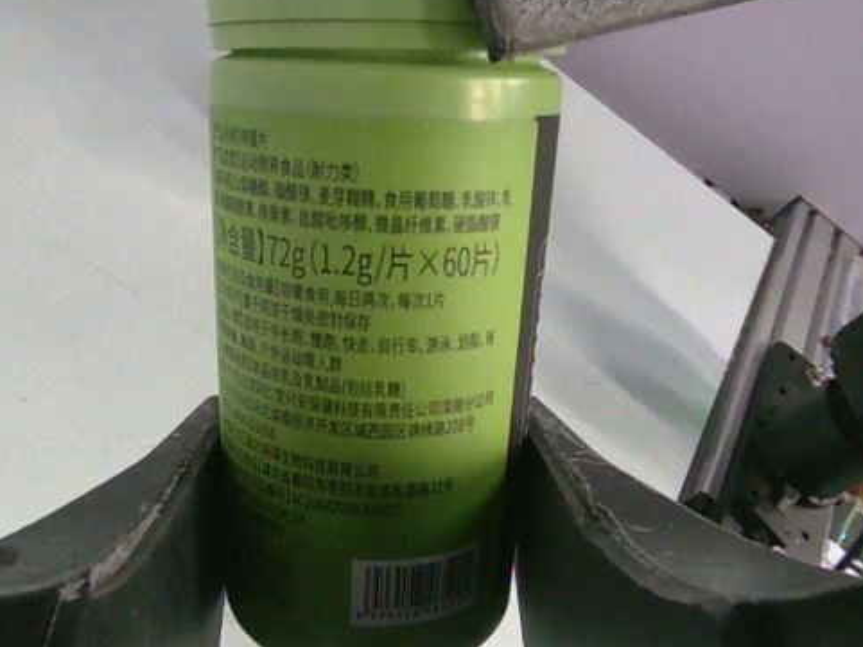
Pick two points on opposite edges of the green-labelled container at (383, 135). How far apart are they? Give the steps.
True span: about 4.4 cm
Edge pixels: (218, 286), (539, 278)
Span in pixels = sqrt((539 - 218)^2 + (286 - 278)^2) = 321 px
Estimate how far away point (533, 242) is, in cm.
10.4
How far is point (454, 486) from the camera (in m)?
0.11
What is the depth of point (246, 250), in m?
0.10
